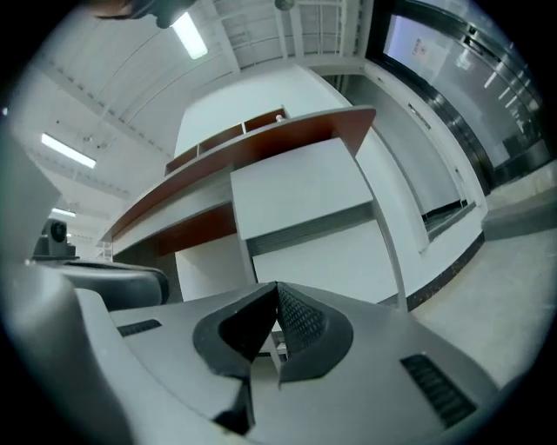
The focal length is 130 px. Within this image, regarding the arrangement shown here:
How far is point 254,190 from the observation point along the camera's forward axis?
19.9cm

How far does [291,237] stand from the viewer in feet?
0.654

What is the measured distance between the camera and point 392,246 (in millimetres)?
157

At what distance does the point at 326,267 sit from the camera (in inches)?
6.88

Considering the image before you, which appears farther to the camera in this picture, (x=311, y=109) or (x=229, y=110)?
(x=229, y=110)

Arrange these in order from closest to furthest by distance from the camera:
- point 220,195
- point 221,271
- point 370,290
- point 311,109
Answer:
point 370,290, point 220,195, point 221,271, point 311,109

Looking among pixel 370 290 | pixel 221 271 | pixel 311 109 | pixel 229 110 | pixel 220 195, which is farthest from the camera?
pixel 229 110

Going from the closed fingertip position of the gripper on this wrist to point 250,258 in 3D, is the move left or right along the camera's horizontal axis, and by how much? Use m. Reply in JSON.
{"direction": "left", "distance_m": 0.036}

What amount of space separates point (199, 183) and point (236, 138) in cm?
12.1

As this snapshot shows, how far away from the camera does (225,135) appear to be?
2.258 ft

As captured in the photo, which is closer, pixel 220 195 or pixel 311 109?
pixel 220 195

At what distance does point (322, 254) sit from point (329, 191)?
90 millimetres

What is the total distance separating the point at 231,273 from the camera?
55.6cm

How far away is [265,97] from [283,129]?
3.596 ft

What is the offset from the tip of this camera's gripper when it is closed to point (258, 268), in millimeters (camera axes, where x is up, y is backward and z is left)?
(-21, -83, 23)

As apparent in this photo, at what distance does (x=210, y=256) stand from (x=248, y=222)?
52.8 cm

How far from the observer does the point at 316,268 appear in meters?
0.177

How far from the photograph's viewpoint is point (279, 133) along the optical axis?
0.199 m

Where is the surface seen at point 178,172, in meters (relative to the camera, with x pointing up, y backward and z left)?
(0.090, -0.208, 0.192)

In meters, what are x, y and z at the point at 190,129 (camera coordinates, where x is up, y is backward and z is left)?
(0.851, -0.946, 0.833)

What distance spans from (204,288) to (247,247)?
58.6 centimetres

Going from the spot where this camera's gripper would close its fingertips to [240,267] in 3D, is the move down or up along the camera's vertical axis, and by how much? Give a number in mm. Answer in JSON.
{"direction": "down", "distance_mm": 158}

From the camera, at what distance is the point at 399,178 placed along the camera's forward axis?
0.556 m

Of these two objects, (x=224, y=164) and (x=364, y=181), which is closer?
(x=364, y=181)

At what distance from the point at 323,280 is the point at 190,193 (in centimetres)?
29.6

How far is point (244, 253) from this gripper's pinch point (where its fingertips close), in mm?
98

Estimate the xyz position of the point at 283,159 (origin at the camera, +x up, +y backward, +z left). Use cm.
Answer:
(9.7, -20.1, -0.7)
